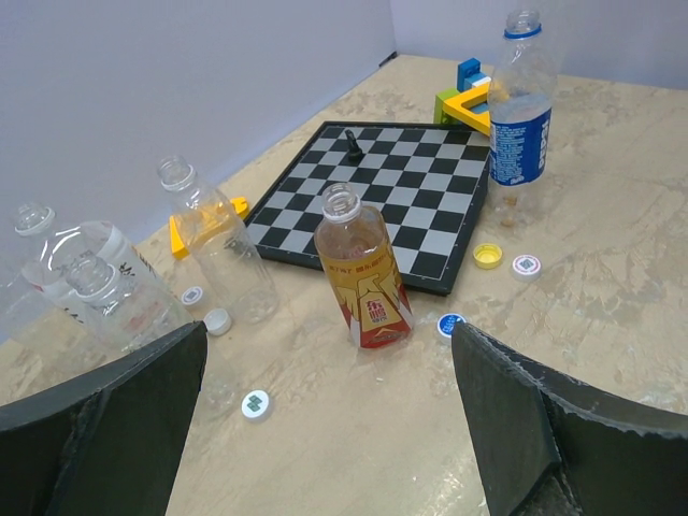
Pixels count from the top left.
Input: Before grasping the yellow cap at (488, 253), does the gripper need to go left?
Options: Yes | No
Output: No
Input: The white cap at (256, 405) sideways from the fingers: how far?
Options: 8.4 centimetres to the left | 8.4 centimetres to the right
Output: 8.4 centimetres to the left
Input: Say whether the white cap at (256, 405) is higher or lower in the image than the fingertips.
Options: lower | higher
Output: lower
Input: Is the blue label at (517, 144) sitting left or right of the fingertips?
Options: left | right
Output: right
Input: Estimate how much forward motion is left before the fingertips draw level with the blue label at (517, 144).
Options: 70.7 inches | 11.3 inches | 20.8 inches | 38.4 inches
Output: 11.3 inches
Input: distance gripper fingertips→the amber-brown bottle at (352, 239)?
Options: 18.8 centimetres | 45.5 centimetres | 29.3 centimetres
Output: 18.8 centimetres
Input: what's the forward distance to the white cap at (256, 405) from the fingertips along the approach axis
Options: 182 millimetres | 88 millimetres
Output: 88 millimetres
